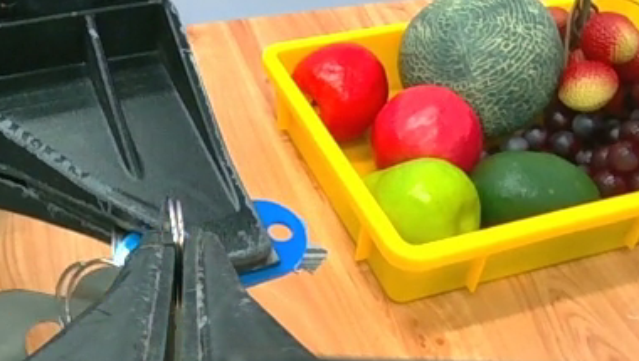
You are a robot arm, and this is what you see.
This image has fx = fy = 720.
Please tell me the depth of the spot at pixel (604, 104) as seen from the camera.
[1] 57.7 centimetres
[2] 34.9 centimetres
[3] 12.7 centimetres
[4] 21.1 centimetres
1
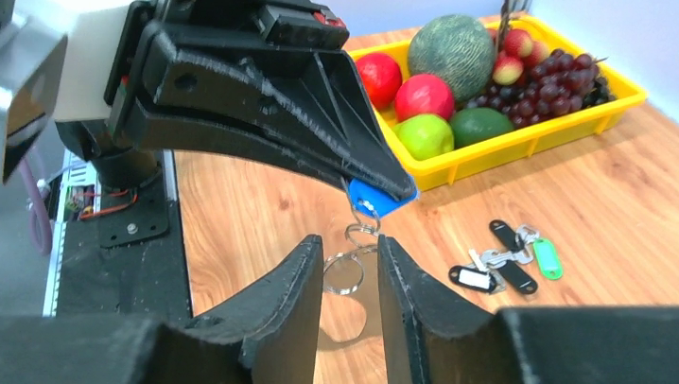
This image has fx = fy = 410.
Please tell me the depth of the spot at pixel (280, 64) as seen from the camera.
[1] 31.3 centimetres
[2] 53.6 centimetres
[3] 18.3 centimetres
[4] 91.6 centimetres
3
